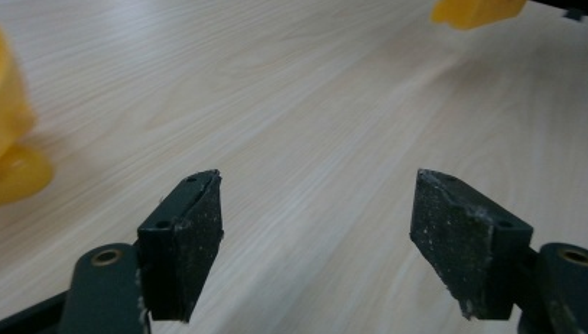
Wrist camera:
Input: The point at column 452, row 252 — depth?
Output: 78 mm.
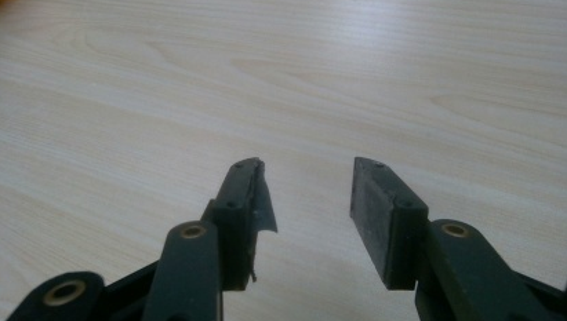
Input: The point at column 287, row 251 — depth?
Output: 159 mm.
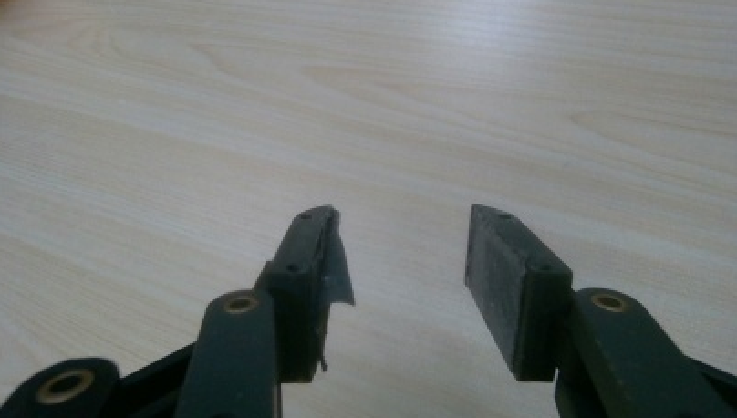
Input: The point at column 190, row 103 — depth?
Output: 237 mm.
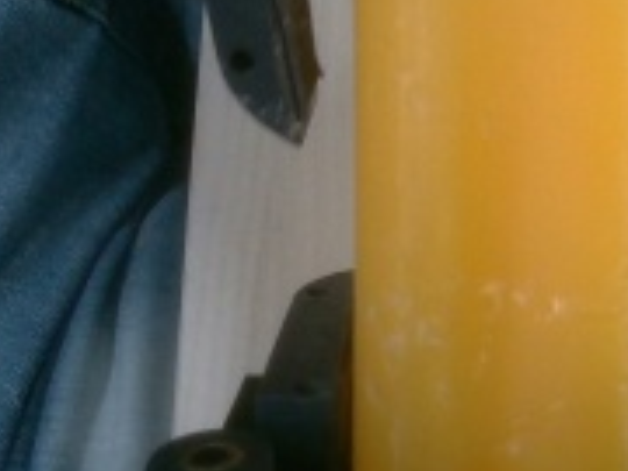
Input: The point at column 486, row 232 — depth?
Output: 63 mm.
